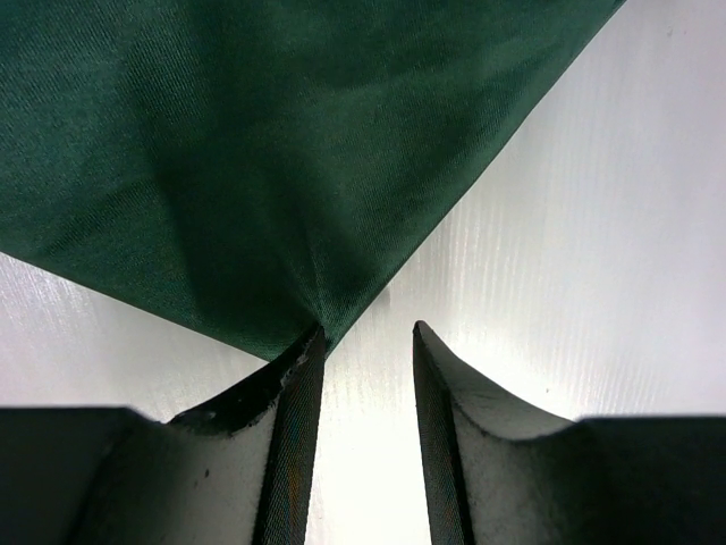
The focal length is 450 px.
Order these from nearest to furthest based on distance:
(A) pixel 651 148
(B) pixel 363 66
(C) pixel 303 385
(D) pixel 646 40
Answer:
(C) pixel 303 385
(B) pixel 363 66
(D) pixel 646 40
(A) pixel 651 148

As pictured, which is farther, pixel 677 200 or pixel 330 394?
pixel 677 200

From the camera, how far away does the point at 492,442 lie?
4.8 cm

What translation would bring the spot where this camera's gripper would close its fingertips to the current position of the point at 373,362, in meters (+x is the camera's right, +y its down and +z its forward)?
(0.003, 0.015, 0.023)

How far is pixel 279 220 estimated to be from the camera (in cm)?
13.4

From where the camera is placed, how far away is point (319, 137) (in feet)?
0.420

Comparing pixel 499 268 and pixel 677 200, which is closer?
pixel 499 268

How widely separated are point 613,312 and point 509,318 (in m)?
0.062

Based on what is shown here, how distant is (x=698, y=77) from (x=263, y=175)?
0.570 ft

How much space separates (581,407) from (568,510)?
0.226 metres

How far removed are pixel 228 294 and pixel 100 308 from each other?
36mm

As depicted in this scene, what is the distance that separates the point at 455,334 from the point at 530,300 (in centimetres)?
3.7

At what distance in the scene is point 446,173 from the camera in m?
0.144

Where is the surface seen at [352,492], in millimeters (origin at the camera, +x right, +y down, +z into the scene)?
(-8, 97, 197)

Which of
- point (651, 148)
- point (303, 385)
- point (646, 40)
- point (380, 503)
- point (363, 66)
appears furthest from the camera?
point (380, 503)

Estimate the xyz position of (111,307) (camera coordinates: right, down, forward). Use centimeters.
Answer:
(-7.5, 0.9, 12.8)

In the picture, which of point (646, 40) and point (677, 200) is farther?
point (677, 200)

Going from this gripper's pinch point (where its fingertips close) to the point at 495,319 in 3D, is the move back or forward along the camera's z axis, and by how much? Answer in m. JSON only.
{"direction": "forward", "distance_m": 0.036}

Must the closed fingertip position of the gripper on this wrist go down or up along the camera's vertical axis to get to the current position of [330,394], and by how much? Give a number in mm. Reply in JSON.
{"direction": "down", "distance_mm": 27}

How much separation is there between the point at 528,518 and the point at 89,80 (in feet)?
0.415

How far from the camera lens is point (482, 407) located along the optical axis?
8.0 cm

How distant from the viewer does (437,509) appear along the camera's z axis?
0.086m

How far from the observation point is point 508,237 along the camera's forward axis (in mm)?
171

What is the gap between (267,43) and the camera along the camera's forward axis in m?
0.115

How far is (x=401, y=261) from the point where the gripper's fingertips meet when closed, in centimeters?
2.7

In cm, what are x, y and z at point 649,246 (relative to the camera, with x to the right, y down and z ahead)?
(12.9, -1.3, 20.3)

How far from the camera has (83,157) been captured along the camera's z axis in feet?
0.363
